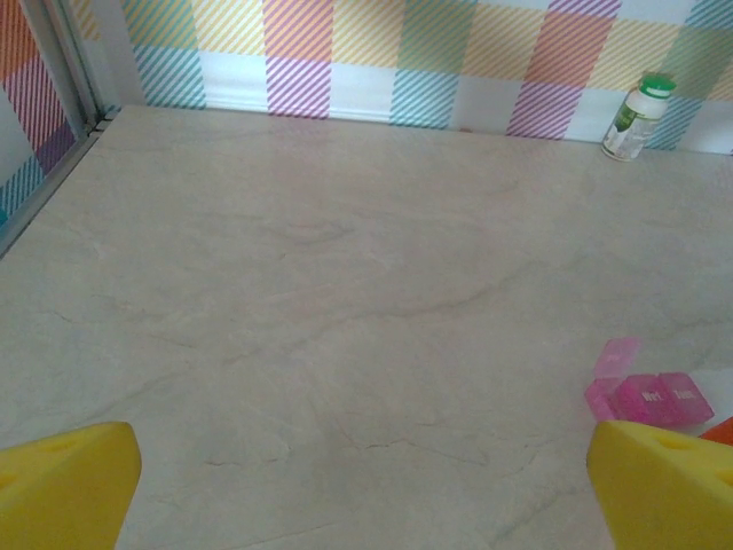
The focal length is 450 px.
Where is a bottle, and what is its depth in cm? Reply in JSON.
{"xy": [643, 109], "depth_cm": 58.7}
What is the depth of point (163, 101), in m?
0.639
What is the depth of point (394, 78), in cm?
61.4
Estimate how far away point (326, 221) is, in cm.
49.2
